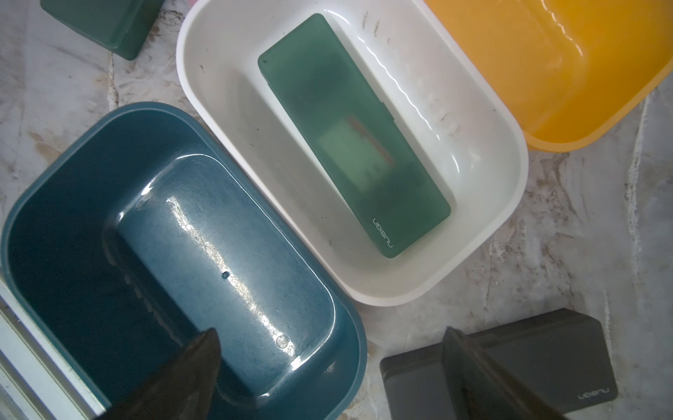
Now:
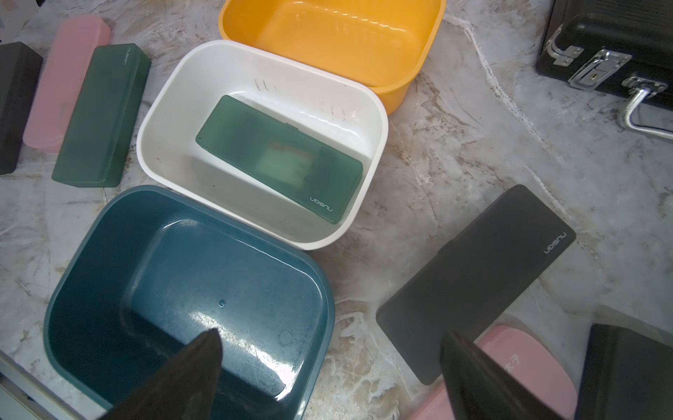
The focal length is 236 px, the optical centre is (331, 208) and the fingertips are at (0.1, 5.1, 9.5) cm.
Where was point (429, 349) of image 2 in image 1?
out of view
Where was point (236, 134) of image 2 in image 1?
[312, 79]
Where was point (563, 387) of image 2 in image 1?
out of view
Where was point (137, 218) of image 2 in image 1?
[151, 136]
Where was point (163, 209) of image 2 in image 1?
[186, 135]
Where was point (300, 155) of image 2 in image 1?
[381, 155]
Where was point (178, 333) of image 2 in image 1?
[166, 282]
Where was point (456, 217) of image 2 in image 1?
[507, 308]
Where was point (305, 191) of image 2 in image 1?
[369, 205]
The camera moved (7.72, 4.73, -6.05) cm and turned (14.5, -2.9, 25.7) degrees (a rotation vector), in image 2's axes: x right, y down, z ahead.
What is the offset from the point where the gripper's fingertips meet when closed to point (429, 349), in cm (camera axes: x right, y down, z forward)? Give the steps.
Match in image 1: out of view, so can't triangulate
Depth ≈ 21.1 cm
Right of the camera ≈ 8.8 cm
Down from the camera ≈ 11.8 cm
From the fingertips = (right, down, depth) - fingertips = (8.8, 11.8, 21.1) - (0.1, 5.1, 9.5) = (8.7, 6.7, 11.6) cm
Between the fingers? no
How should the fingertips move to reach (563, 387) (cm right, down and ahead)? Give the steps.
Match in image 1: out of view, so can't triangulate
Depth ≈ 20.1 cm
Right of the camera ≈ 19.8 cm
Down from the camera ≈ 14.3 cm
From the fingertips = (right, down, depth) - fingertips = (19.8, 14.3, 20.1) - (0.1, 5.1, 9.5) = (19.7, 9.2, 10.6) cm
Between the fingers? no
